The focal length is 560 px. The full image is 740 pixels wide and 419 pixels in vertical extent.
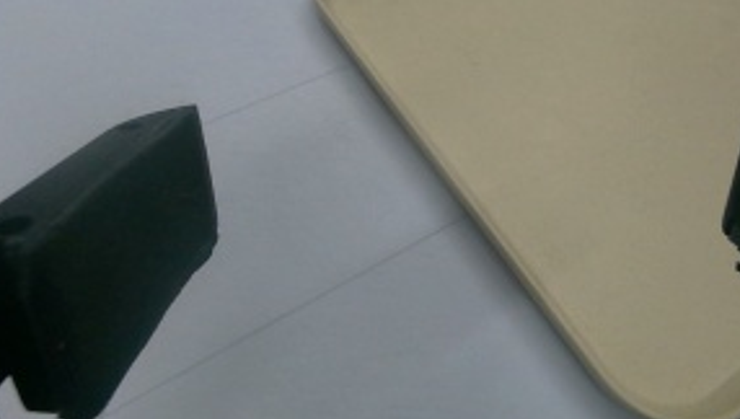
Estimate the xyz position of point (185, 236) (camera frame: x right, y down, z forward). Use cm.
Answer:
(-2.7, 0.4, 8.6)

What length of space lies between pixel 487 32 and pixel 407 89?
2.08 inches

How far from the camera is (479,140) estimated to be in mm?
233

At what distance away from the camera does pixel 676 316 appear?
198 millimetres

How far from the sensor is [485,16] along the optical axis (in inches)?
10.42

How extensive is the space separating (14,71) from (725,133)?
309 millimetres

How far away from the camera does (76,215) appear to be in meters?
0.066

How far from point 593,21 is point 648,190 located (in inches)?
3.73

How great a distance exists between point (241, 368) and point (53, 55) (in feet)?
0.536

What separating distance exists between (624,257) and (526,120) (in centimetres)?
7.1

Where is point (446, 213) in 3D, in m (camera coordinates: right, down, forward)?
(0.030, 0.001, 0.219)

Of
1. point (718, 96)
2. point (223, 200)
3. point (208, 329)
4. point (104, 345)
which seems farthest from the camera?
point (718, 96)

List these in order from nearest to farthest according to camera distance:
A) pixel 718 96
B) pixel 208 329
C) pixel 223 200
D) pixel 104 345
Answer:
1. pixel 104 345
2. pixel 208 329
3. pixel 223 200
4. pixel 718 96

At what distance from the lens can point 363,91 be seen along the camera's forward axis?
0.246 metres

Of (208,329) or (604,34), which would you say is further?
(604,34)

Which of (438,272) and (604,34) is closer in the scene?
(438,272)

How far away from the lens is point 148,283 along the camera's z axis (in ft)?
0.258

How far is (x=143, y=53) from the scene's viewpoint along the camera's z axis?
10.02 inches

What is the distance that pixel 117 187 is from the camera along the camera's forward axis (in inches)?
2.83

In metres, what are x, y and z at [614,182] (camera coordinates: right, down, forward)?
(0.102, -0.011, 0.224)

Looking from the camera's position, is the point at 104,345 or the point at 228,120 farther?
the point at 228,120

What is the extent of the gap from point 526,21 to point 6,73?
231 millimetres

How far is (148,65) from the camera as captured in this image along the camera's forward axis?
25.2cm
